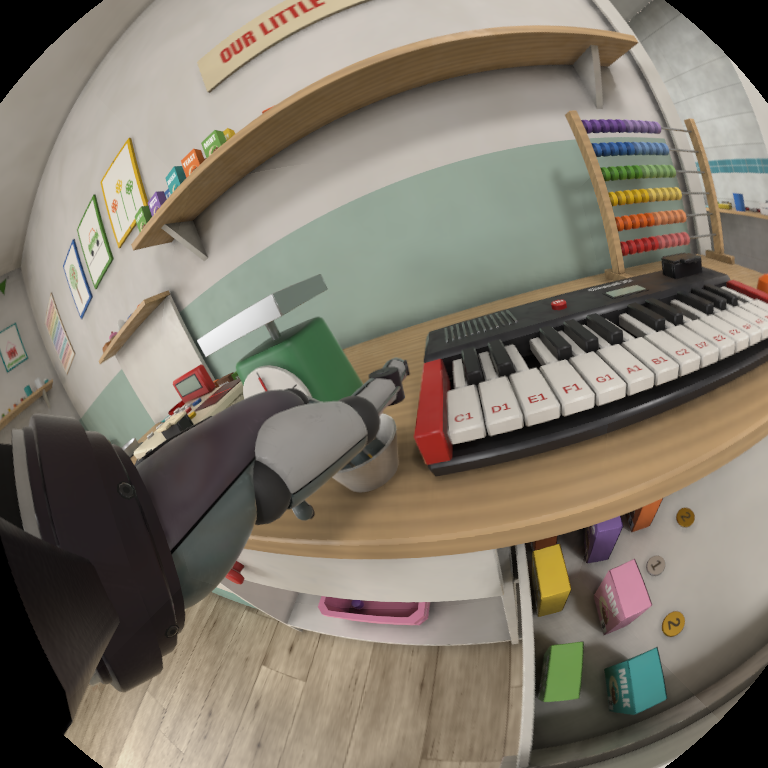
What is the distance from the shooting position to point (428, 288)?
55.6 cm

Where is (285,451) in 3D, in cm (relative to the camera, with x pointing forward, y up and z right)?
(8.1, -2.0, -3.0)

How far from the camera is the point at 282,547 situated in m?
0.208

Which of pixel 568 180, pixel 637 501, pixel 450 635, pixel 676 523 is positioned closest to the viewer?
pixel 637 501

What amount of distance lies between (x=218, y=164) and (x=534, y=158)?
0.609 metres

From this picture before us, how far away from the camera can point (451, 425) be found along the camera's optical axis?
0.621 ft

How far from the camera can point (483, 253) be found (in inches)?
19.66

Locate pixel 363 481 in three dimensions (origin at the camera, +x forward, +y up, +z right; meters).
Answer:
(0.209, -0.074, -0.016)

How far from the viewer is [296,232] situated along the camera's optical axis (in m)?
0.537

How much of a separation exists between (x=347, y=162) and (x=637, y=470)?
0.636 metres

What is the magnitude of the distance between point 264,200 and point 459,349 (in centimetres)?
55.5

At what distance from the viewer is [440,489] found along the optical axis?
7.65 inches

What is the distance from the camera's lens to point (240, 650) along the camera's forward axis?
618 mm

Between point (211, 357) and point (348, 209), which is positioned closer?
point (348, 209)

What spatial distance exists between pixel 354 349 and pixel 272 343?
1.002 ft

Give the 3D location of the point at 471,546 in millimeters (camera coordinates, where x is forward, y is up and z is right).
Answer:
(159, -105, 57)

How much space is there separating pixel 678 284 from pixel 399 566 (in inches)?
16.64

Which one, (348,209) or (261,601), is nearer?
(348,209)

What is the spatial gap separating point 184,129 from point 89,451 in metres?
0.918

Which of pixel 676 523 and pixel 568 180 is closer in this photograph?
pixel 676 523

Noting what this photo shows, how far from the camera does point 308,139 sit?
1.404 ft

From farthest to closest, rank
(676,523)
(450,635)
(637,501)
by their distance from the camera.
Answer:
(450,635), (676,523), (637,501)

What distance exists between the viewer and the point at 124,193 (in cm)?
49.2
